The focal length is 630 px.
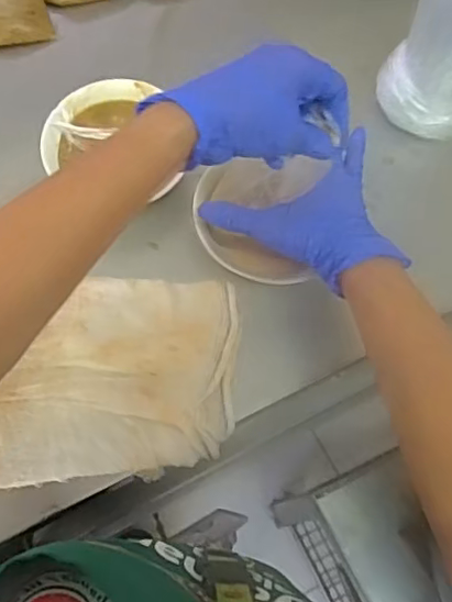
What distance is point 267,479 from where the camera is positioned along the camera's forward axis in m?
1.455

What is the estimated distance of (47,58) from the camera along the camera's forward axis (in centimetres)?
66.8

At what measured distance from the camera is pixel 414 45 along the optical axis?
1.964ft

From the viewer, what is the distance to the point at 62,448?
52.6 cm

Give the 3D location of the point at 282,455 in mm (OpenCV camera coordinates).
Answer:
(116, 343, 1456)

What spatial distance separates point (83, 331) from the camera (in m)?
0.549

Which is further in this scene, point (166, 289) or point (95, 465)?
point (166, 289)

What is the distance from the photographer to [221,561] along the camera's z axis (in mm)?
392

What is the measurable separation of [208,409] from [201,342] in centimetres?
6.0

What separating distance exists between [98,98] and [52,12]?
0.164 metres

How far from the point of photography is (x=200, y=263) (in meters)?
0.616

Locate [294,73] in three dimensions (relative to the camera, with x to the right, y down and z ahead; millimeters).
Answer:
(41, -145, 404)

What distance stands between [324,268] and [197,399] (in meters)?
0.161

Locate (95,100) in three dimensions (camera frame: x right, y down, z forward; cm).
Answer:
(-13.1, -19.9, 60.6)

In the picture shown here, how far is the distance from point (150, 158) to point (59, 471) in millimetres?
292

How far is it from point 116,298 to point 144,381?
0.261ft

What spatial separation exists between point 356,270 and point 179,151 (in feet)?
0.600

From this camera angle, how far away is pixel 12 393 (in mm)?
522

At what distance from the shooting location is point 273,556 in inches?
56.28
